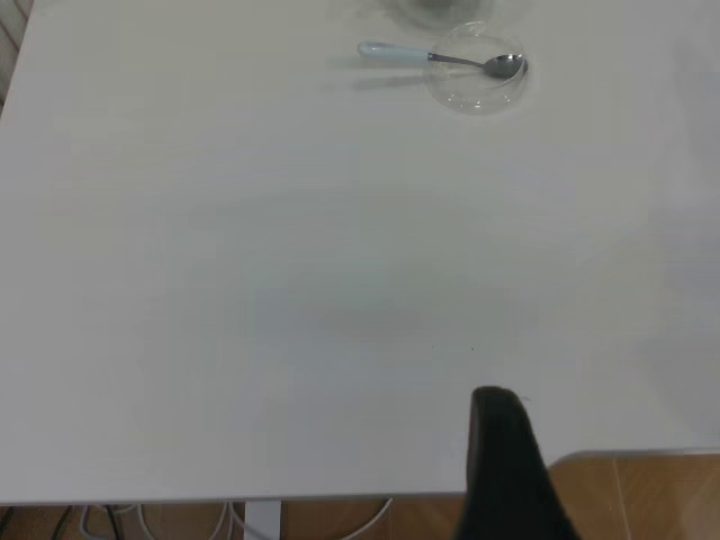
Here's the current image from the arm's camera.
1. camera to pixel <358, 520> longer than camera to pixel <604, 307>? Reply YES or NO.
YES
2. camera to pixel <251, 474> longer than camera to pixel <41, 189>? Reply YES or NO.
NO
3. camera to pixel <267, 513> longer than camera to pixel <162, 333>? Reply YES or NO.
YES
